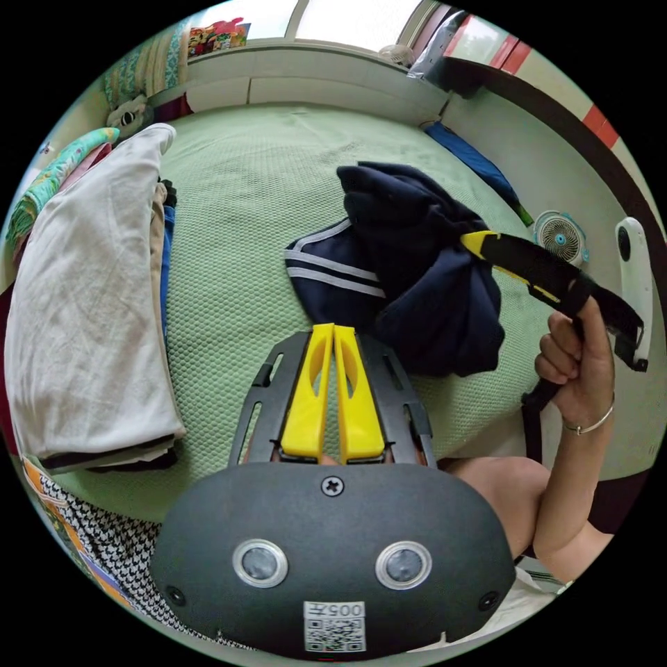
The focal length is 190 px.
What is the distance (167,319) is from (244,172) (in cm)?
31.3

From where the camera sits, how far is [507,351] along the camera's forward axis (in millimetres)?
271

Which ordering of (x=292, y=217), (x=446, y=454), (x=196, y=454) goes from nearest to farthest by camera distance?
1. (x=196, y=454)
2. (x=446, y=454)
3. (x=292, y=217)

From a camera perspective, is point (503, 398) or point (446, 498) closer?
point (446, 498)

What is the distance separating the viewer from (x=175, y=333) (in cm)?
17.7

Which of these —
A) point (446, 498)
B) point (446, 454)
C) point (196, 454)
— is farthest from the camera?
point (446, 454)

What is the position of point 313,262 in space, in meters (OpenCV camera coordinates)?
(-0.031, -0.093, 0.228)

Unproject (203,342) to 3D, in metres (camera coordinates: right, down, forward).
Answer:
(-0.149, 0.004, 0.186)

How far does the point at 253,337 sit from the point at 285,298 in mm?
59

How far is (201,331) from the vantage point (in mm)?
187

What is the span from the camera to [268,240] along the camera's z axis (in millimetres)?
236

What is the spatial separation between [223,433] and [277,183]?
1.291 ft

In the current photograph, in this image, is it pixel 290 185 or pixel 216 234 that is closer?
pixel 216 234

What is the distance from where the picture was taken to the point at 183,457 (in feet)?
0.496

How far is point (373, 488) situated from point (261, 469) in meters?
0.034

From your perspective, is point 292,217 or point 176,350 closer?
point 176,350

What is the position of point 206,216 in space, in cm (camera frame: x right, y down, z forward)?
(-20.0, -18.5, 22.2)

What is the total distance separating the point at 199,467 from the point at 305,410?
19.8 centimetres

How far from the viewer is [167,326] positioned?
0.574 ft

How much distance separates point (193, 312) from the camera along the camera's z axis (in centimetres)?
18.8

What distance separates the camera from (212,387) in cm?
17.9

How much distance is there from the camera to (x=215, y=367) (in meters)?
0.184

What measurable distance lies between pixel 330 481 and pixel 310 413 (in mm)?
30
